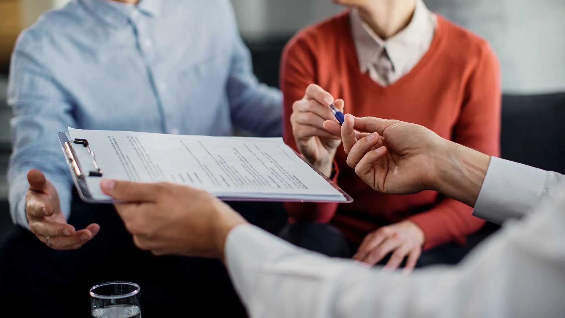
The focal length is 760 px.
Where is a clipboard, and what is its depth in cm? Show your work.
Pixel: (91, 170)
Opposite edges: (68, 163), (351, 197)
Size in the image = sqrt((351 - 68)^2 + (197 - 163)^2) = 285 px
Real size ≈ 29.6 cm
Depth = focal length * real size / size in the image = 760 * 29.6 / 285 = 78.9 cm
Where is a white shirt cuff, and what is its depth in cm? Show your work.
Pixel: (509, 190)
Opposite edges: (473, 214), (542, 170)
Size in the image = sqrt((542 - 473)^2 + (214 - 170)^2) = 82 px
Real size ≈ 9.8 cm
Depth = focal length * real size / size in the image = 760 * 9.8 / 82 = 90.8 cm
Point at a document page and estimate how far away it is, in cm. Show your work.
Pixel: (207, 163)
Opposite edges: (76, 145), (345, 197)
Size in the image = sqrt((345 - 76)^2 + (197 - 145)^2) = 274 px
Real size ≈ 30.1 cm
Depth = focal length * real size / size in the image = 760 * 30.1 / 274 = 83.5 cm
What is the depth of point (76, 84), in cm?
126.4
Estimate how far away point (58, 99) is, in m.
1.22
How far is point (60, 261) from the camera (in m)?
1.09
